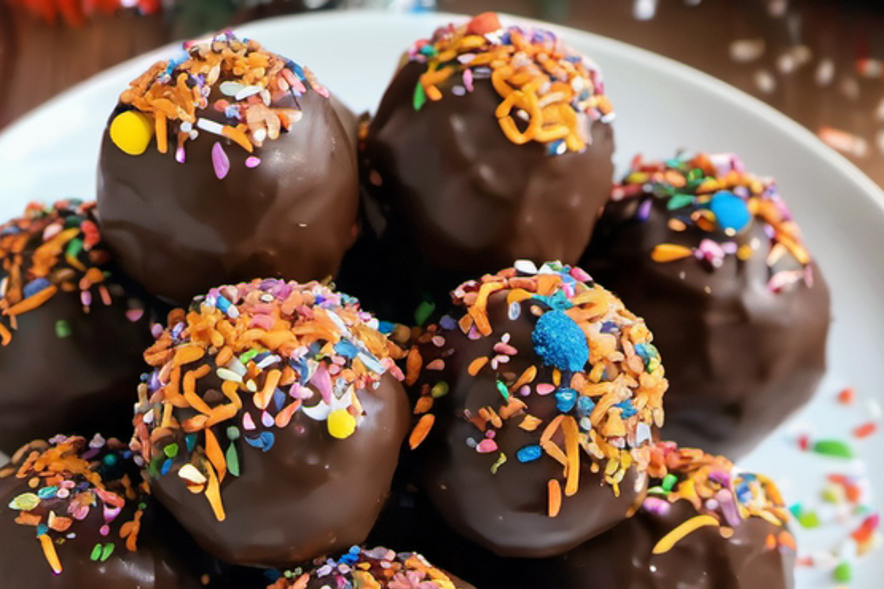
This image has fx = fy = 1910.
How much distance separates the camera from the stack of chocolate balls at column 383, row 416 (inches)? 10.0 inches, roughly.
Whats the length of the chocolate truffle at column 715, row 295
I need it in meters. That's around 0.043 meters.
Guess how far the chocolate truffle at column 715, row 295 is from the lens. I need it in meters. Around 0.281 meters.
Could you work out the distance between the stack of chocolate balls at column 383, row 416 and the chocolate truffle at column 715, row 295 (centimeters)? Just about 5.8 centimeters.
